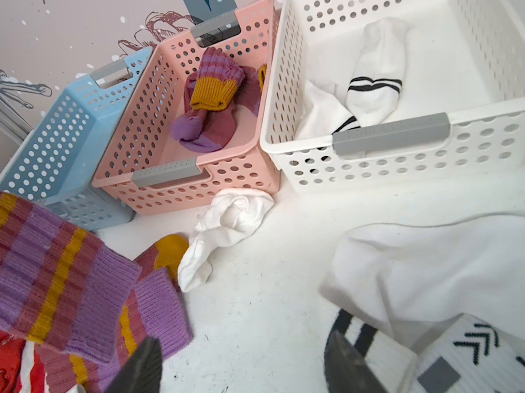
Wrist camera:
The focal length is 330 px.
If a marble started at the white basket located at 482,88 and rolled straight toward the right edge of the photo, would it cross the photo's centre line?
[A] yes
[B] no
[B]
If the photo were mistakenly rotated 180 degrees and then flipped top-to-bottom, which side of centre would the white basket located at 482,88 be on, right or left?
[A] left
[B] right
[A]
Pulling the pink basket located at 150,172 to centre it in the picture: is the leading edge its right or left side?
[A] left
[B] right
[B]
